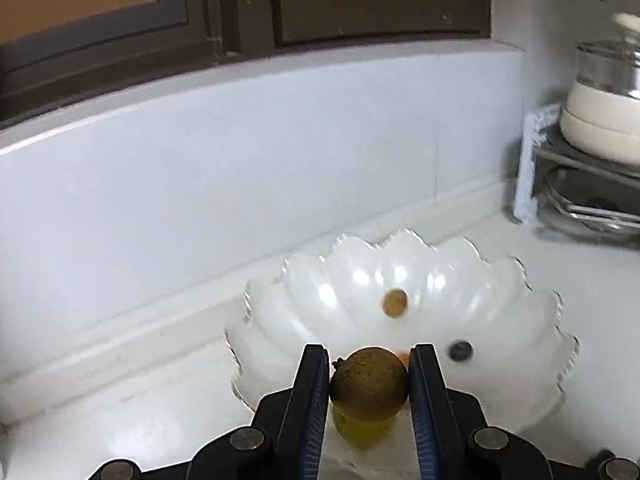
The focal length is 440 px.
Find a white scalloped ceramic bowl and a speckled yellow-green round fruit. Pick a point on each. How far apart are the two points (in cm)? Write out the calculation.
White scalloped ceramic bowl: pixel (327, 300), depth ~ 43.4 cm
Speckled yellow-green round fruit: pixel (370, 383), depth ~ 11.6 cm
Difference in the image plane ~ 4.4 cm
Depth difference = 43.4 - 11.6 = 31.8 cm
Distance = sqrt(difference in the image plane**2 + depth difference**2) = sqrt(4.4**2 + 31.8**2) = 32.1 cm
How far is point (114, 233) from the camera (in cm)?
33.6
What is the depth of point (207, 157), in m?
0.365
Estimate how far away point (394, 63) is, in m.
0.444
